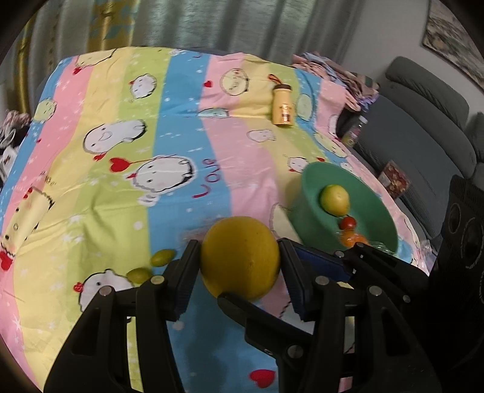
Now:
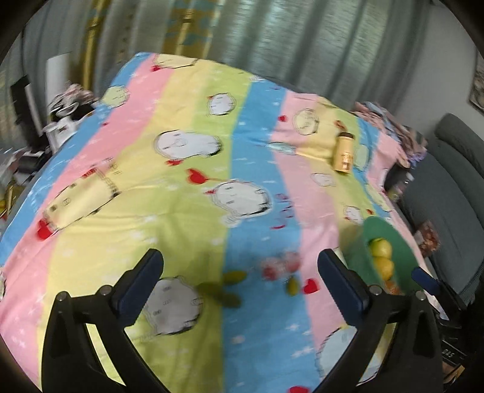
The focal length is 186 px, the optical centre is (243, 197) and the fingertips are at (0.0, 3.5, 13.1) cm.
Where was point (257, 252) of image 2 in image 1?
[183, 226]
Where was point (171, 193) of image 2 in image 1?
[93, 187]
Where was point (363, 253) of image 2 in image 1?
[308, 206]
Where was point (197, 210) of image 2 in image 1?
[117, 198]
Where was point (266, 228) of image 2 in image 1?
[189, 198]
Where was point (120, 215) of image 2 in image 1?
[52, 223]
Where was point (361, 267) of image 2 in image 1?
[307, 221]
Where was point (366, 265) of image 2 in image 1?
[313, 219]
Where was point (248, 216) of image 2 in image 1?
[168, 190]
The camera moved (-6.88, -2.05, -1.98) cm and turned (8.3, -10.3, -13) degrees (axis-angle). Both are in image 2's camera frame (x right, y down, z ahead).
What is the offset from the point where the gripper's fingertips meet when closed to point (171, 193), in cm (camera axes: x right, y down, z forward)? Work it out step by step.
Match in image 1: (93, 187)
Lens distortion: too large to triangulate
Depth ≈ 26.9 cm
Right of the camera ≈ -10.9 cm
Down from the camera ≈ -0.6 cm
Offset = (right, down, depth) - fingertips = (-10.9, -0.6, 26.9) - (0.0, 3.5, 13.1) = (-10.9, -4.1, 13.8) cm
Between the fingers? no
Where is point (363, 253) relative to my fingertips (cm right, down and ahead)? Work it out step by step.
Match in image 1: (308, 206)
Lens distortion: too large to triangulate
Depth ≈ 22.6 cm
Right of the camera ≈ 18.0 cm
Down from the camera ≈ 8.4 cm
Offset = (right, down, depth) - fingertips = (18.0, 8.4, 22.6) - (0.0, 3.5, 13.1) = (18.0, 4.9, 9.5) cm
Between the fingers? no
